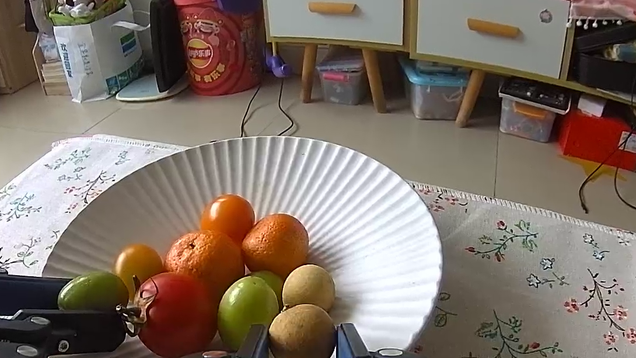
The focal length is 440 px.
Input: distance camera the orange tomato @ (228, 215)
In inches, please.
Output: 9.4 in
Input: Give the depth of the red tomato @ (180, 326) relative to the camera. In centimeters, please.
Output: 17.5 cm
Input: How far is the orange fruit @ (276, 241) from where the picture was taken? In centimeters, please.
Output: 22.2 cm
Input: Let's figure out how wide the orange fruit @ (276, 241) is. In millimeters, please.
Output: 34 mm
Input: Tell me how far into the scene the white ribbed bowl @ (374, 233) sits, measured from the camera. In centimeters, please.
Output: 23.3 cm
